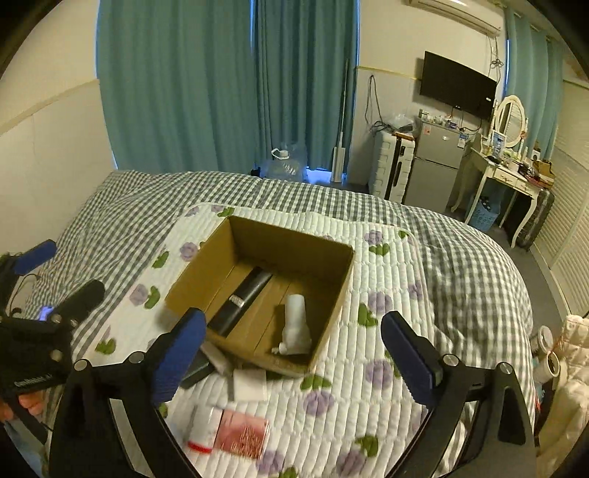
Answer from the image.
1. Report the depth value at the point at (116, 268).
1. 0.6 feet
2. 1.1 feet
2
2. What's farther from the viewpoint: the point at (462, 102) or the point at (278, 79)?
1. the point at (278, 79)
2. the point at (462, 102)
1
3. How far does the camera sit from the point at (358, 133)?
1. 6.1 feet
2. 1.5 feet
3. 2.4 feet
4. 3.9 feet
1
